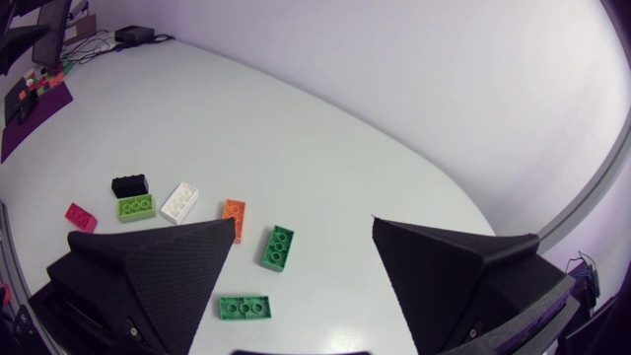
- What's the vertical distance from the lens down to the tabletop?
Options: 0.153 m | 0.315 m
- 0.315 m
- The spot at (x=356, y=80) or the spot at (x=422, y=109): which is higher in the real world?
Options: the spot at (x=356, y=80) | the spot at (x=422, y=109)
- the spot at (x=422, y=109)
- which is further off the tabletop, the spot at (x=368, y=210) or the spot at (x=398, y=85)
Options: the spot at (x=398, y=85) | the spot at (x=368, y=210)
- the spot at (x=398, y=85)
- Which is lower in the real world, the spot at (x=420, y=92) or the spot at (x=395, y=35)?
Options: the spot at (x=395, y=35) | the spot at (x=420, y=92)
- the spot at (x=420, y=92)
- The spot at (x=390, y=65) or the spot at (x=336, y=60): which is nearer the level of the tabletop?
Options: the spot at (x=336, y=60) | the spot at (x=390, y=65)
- the spot at (x=336, y=60)
